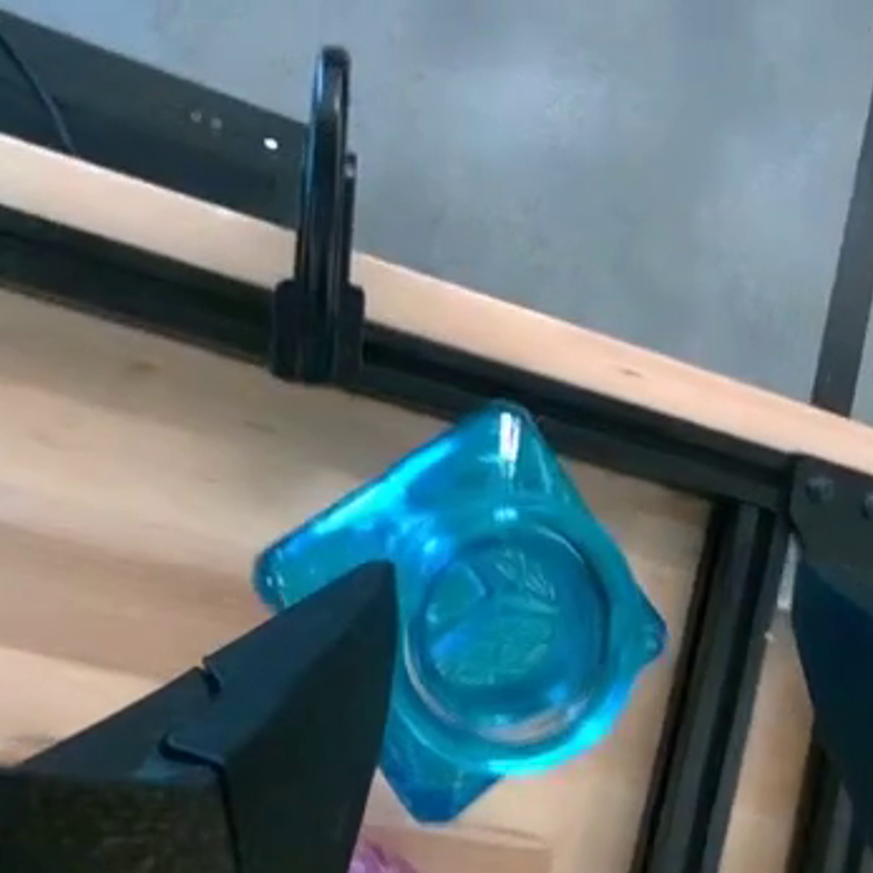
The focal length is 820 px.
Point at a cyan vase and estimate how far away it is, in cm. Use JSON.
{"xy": [469, 617], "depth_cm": 13.0}
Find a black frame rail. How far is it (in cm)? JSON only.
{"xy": [708, 454], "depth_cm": 26.5}
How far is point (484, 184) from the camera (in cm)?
119.1
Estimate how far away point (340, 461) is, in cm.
25.3
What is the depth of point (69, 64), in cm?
55.8
